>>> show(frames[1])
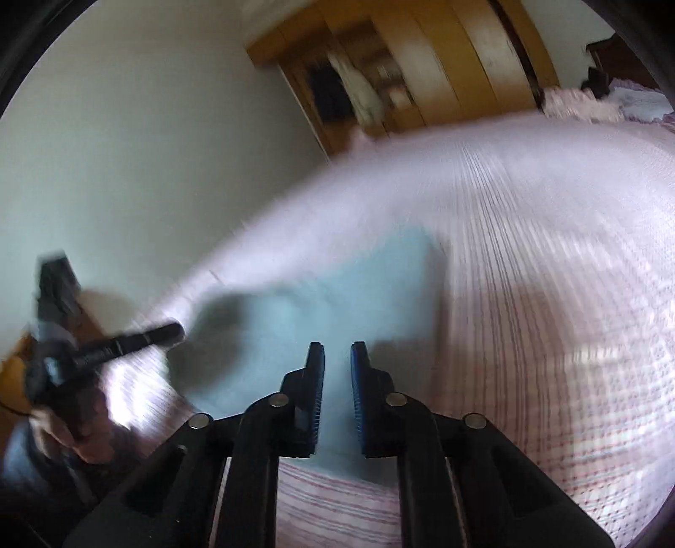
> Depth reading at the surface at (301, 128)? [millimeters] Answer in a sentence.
In this image, the depth of the surface at (301, 128) is roughly 2796 millimeters.
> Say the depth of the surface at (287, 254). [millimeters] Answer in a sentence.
The distance from the camera to the surface at (287, 254) comes out to 350 millimeters.
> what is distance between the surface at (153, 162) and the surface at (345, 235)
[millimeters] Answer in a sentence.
The surface at (345, 235) lies at a distance from the surface at (153, 162) of about 1834 millimeters.
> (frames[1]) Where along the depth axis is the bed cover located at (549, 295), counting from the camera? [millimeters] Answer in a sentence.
The camera is separated from the bed cover located at (549, 295) by 111 millimeters.
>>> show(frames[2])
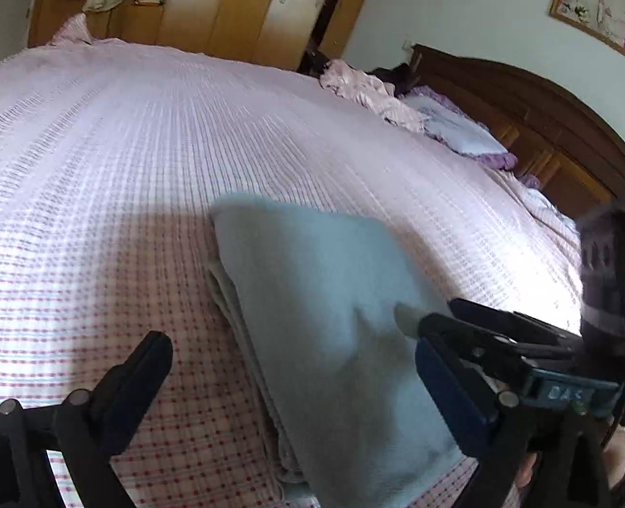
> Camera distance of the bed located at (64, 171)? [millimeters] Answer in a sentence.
Seen from the camera, the bed located at (64, 171) lies at a depth of 183 millimeters.
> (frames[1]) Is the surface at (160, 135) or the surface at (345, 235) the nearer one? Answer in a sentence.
Looking at the surface at (160, 135) and the surface at (345, 235), the camera sits closer to the surface at (345, 235).
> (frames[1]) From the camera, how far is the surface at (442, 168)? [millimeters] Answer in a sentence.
Looking through the camera, the surface at (442, 168) is about 409 millimeters away.
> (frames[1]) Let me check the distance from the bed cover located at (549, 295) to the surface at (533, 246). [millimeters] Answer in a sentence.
As the crow flies, the bed cover located at (549, 295) to the surface at (533, 246) is 55 millimeters.
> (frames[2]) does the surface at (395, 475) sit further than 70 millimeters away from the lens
Yep.
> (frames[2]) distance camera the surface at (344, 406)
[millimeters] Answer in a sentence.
The z-distance from the camera to the surface at (344, 406) is 123 millimeters.
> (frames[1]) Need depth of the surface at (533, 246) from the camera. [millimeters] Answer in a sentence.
From where the picture was taken, the surface at (533, 246) is about 148 millimeters away.
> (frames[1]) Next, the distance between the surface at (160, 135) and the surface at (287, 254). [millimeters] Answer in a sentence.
Taking depth into account, the surface at (160, 135) and the surface at (287, 254) are 1921 millimeters apart.
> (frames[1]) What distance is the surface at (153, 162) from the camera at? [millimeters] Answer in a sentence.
Seen from the camera, the surface at (153, 162) lies at a depth of 1340 millimeters.
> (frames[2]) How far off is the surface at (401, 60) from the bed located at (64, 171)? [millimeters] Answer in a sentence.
The segment joining the bed located at (64, 171) and the surface at (401, 60) has a length of 2078 millimeters.
